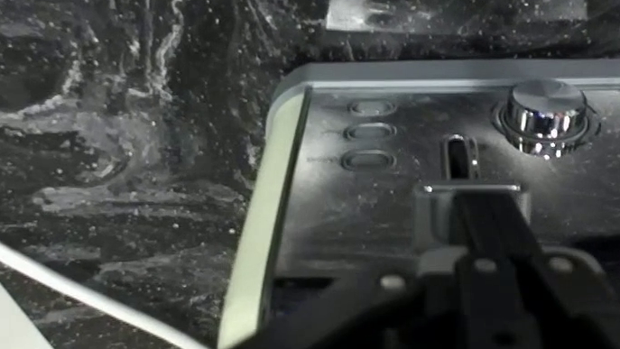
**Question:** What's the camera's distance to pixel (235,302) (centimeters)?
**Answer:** Roughly 18.5 cm

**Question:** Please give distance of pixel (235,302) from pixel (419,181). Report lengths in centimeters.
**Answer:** Roughly 7.4 cm

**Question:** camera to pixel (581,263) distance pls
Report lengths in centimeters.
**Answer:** Roughly 12.5 cm

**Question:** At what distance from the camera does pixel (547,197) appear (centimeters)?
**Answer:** Roughly 21.6 cm

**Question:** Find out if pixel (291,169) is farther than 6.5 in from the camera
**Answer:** Yep

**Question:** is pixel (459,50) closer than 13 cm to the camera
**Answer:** Nope

